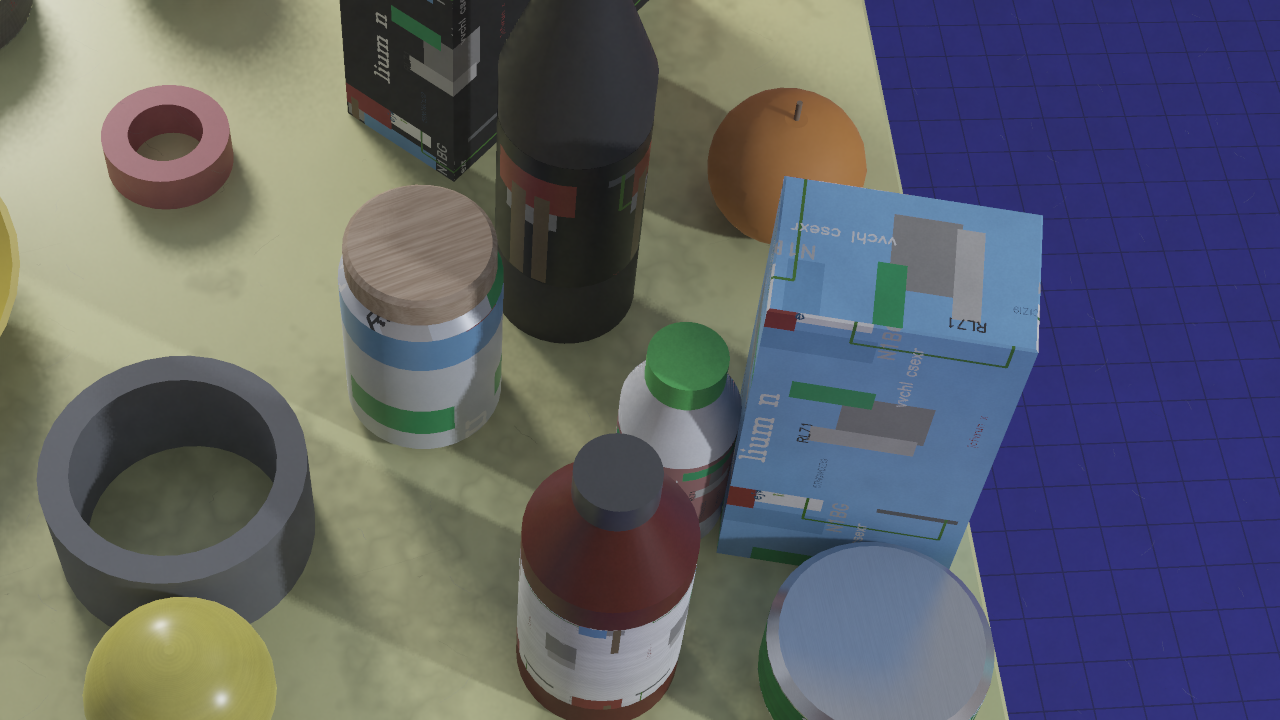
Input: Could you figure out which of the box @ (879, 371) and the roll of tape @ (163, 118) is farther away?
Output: the roll of tape
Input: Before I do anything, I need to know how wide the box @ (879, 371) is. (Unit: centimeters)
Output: roughly 9.3 cm
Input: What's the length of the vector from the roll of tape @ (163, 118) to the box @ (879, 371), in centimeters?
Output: roughly 37.4 cm
